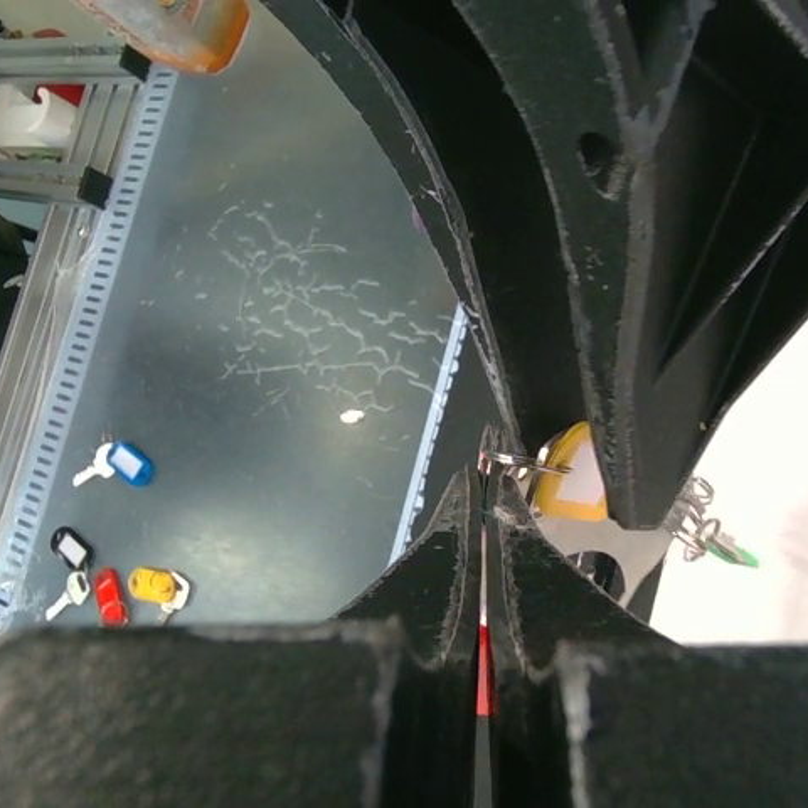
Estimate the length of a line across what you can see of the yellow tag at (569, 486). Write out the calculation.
Actual size ≈ 1.9 cm
Endpoints: (569, 430), (569, 517)
Apparent size = 517 − 430 = 87 px
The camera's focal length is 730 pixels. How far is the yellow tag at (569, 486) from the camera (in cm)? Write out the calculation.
Depth = focal length × actual size ÷ apparent size = 730 × 1.9 ÷ 87 = 15.9 cm
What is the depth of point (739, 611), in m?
0.374
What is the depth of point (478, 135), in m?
0.118
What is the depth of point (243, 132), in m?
0.577
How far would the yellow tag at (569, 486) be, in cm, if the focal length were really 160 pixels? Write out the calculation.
Depth = focal length × actual size ÷ apparent size = 160 × 1.9 ÷ 87 = 3.5 cm
